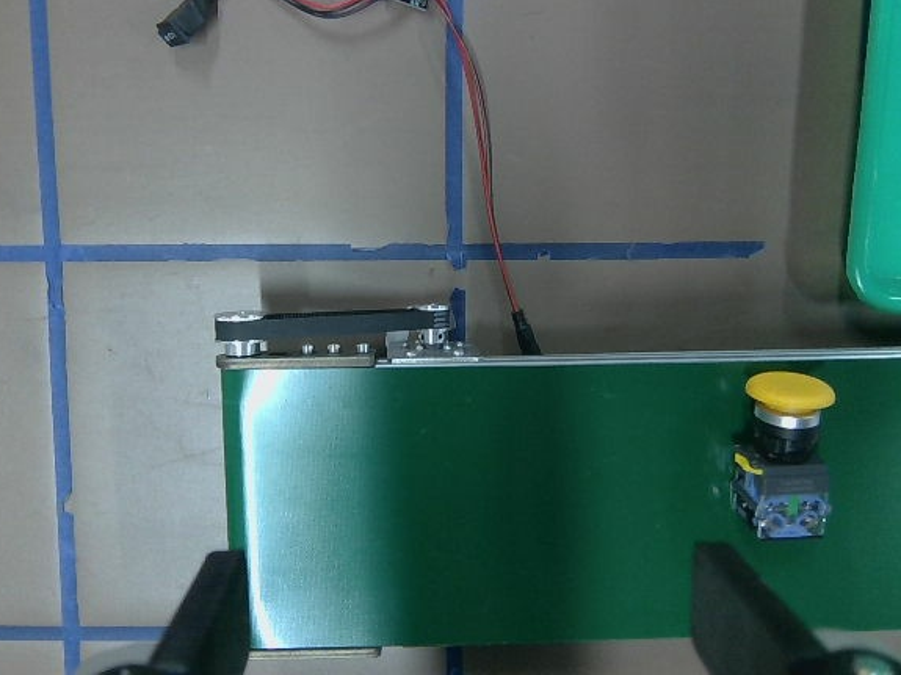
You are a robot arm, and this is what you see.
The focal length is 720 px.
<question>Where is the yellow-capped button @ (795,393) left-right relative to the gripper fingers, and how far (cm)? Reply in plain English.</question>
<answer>The left/right gap between the gripper fingers and the yellow-capped button @ (795,393) measures 17.7 centimeters right.</answer>
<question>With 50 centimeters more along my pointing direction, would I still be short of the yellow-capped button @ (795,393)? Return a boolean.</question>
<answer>False</answer>
